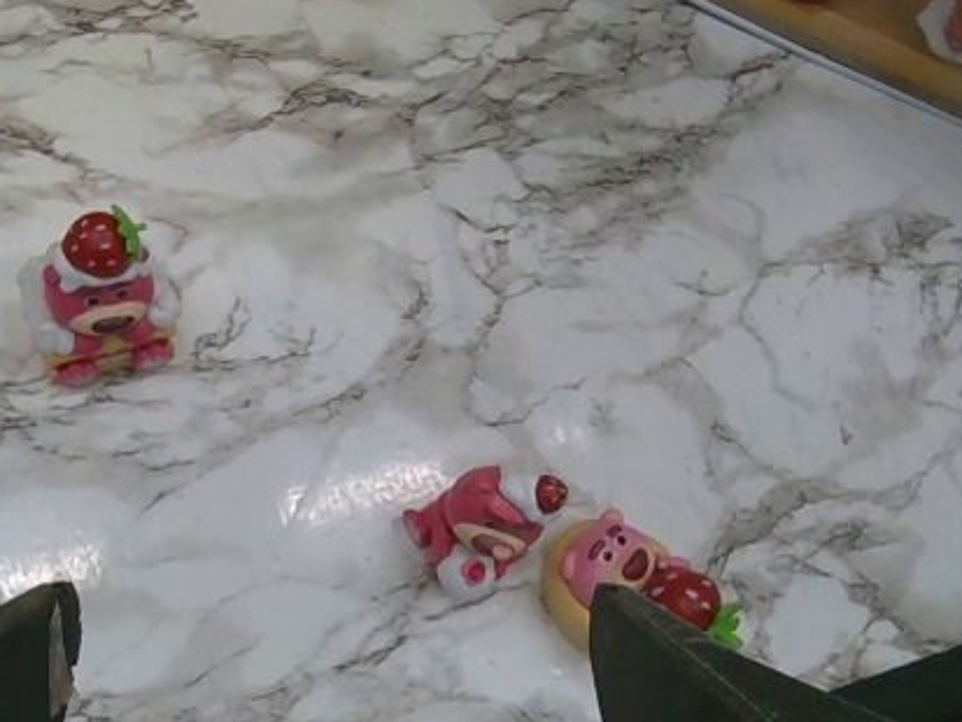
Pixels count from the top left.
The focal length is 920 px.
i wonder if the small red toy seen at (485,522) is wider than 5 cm Nope.
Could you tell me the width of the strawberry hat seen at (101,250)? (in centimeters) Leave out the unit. 3
